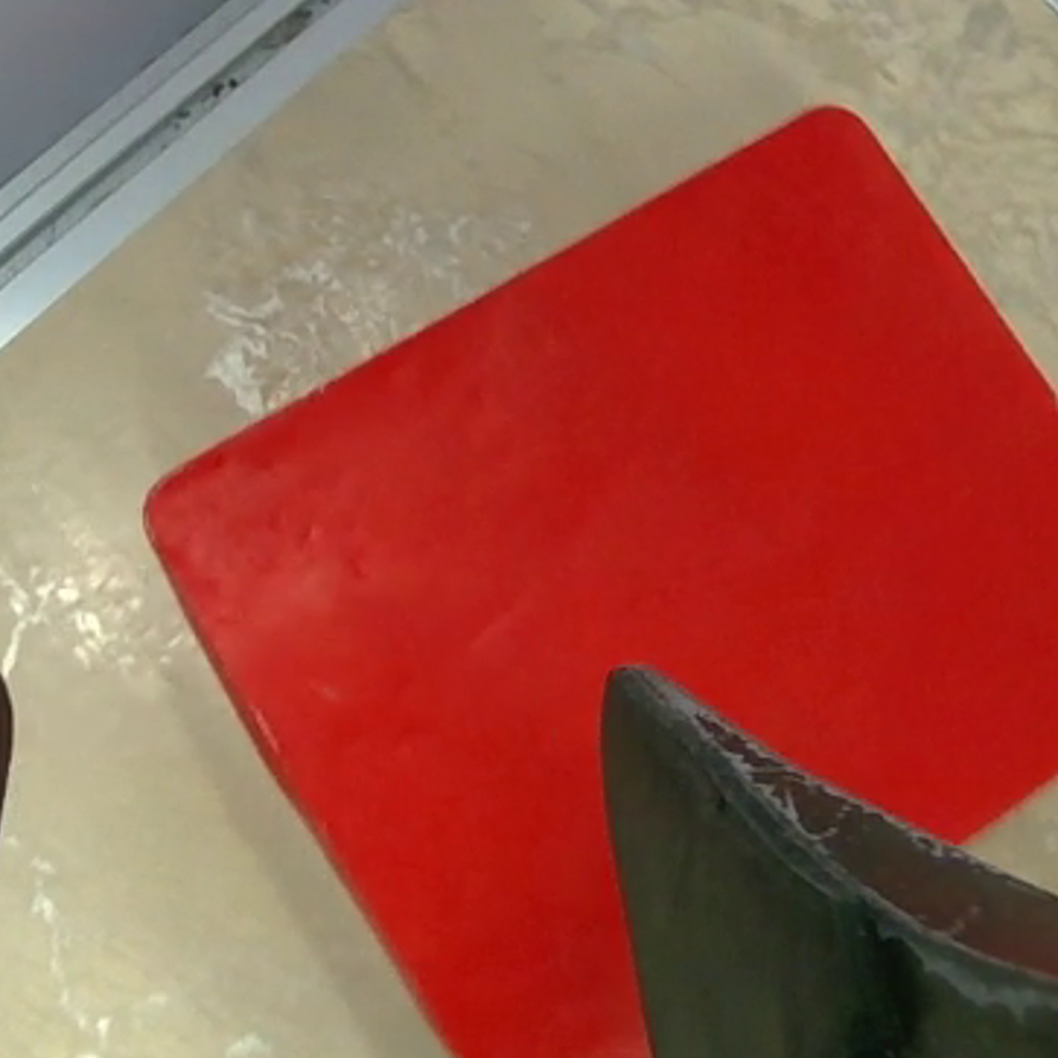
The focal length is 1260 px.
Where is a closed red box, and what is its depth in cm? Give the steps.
Position in the image: (686, 619)
Opposite edges: (318, 832), (1026, 359)
Span in the image = √((1026 - 318)² + (832 - 359)²) = 851 px
Real span ≈ 24.7 cm
Distance = focal length × real span / span in the image = 1260 × 24.7 / 851 = 36.6 cm
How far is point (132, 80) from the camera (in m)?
0.46
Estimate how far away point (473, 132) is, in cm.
43.6
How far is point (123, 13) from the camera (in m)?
0.43
